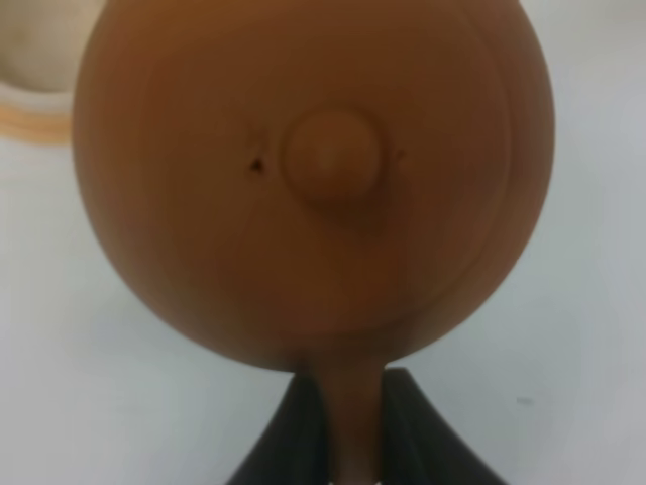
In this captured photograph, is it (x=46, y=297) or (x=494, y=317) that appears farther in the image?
(x=494, y=317)

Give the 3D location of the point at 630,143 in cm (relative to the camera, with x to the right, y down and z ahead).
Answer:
(15.9, -5.3, 31.6)

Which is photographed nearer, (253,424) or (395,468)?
(395,468)

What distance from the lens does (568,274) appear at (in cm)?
30.5

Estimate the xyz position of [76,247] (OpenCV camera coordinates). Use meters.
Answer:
(-0.086, 0.000, 0.214)

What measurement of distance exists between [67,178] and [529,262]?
20.7 cm

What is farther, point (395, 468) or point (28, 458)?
point (28, 458)

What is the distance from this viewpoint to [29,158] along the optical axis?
0.205 m

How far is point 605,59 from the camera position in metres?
0.304

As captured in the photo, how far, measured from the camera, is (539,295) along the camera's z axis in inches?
11.75

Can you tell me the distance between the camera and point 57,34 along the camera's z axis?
0.203 meters

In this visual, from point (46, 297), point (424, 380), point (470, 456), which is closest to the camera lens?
point (470, 456)

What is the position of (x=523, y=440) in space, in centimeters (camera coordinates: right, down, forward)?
(10.0, 9.5, 30.3)

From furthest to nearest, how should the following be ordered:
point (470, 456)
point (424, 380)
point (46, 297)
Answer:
point (424, 380), point (46, 297), point (470, 456)

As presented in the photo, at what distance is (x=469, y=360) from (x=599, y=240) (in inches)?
3.74

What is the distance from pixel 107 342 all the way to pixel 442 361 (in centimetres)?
14.6

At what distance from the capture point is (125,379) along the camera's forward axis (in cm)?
22.5

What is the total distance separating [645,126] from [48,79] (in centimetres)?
28.4

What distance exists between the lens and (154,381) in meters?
0.229

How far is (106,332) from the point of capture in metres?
0.221

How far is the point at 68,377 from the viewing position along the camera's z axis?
0.714 feet

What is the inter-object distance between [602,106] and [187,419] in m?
0.245

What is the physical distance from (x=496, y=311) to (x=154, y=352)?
0.157 meters
